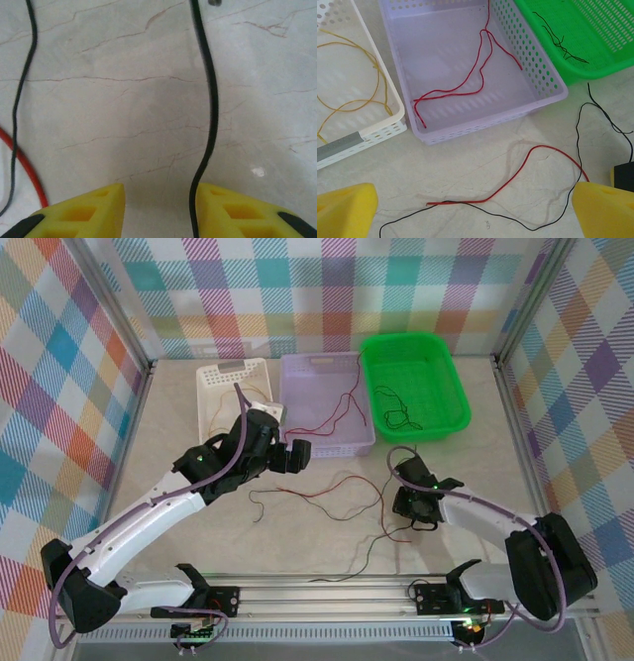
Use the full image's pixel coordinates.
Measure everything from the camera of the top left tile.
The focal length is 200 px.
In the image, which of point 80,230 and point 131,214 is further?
point 131,214

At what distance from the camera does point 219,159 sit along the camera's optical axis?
90 mm

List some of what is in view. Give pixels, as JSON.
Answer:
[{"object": "black cable", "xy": [214, 114]}]

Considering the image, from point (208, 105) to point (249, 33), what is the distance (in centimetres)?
3.5

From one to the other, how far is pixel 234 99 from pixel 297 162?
40 mm

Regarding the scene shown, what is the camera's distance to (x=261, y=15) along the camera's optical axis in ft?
0.261

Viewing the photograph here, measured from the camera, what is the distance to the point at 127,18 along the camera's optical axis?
0.087m

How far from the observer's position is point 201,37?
0.084 m

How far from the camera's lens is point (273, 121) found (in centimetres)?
8.5

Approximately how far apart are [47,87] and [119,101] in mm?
38

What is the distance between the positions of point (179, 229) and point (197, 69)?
0.259 ft

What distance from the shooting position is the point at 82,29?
0.296ft

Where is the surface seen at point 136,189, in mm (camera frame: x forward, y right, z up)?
(98, -10, -35)

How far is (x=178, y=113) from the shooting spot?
9.0 centimetres

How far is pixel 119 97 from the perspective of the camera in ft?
0.303

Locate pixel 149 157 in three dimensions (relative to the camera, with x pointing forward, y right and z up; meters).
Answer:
(0.095, -0.003, -0.019)

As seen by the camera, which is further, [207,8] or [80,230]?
[207,8]

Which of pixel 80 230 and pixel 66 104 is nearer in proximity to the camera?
pixel 80 230
